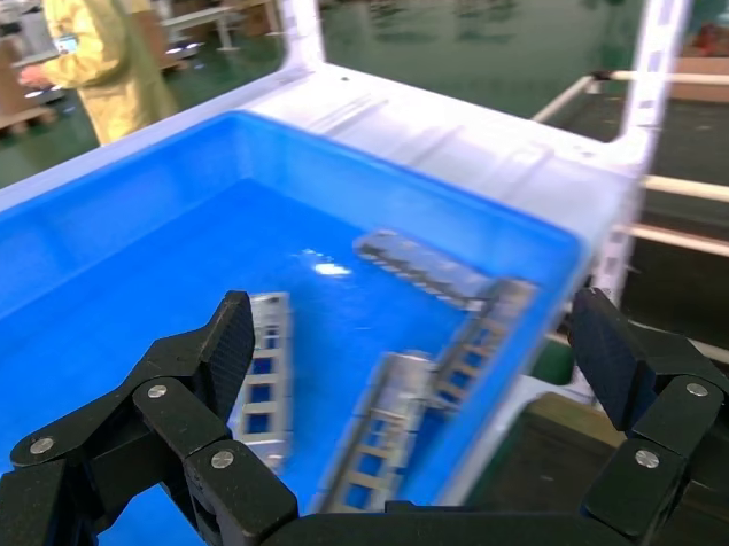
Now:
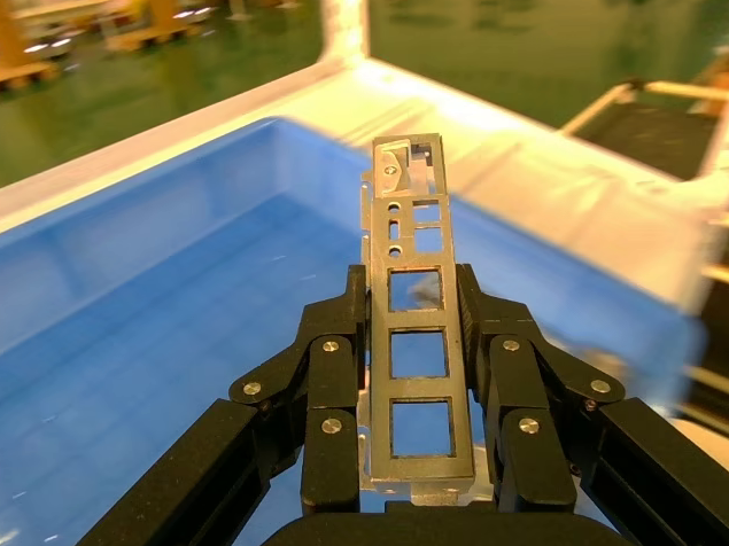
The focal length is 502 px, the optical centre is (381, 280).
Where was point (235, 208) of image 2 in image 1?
[203, 193]
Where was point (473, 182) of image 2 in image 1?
[421, 157]
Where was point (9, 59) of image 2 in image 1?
[9, 106]
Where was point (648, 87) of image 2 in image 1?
[611, 77]
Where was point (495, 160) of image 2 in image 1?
[441, 139]
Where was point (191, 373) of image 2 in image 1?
[163, 324]
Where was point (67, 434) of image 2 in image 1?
[58, 377]
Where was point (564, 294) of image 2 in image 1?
[482, 233]
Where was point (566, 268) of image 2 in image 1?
[480, 209]
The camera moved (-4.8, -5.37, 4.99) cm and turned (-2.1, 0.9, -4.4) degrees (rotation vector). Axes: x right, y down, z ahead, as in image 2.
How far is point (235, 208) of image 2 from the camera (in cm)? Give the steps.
In image 1: (203, 193)
Lens distortion: small
With the camera's turn undone = (203, 193) rotated by (2.1, -0.9, 4.4) degrees = (201, 159)
Parallax in y = 159 - 208 = -49 px
Pixels from centre = 159 - 280 = -121 px
Depth = (focal length × move down - pixels from centre × move ahead) / parallax = (502 × (-5.37) - (-121) × 4.99) / (-49) = (-2695.74 - (-603.79)) / (-49) = -2091.95 / (-49) = 42.7 cm
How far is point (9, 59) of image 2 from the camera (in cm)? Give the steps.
In image 1: (9, 106)
Lens distortion: small
With the camera's turn undone = (9, 106) rotated by (2.1, -0.9, 4.4) degrees = (7, 54)
Parallax in y = 54 - 59 = -5 px, too small to triangulate
Depth ≈ 334.7 cm
